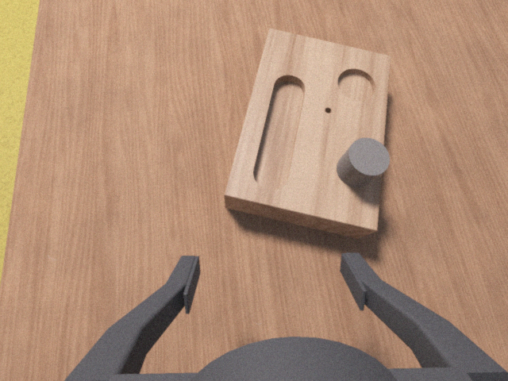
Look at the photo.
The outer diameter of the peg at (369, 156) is 1.2 in.
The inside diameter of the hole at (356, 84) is 1.4 in.
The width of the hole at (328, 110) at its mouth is 0.2 in.
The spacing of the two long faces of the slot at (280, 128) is 1.1 in.
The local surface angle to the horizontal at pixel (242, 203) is 90 degrees.
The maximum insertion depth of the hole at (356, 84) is 0.2 in.
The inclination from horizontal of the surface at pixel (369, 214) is 0 degrees.
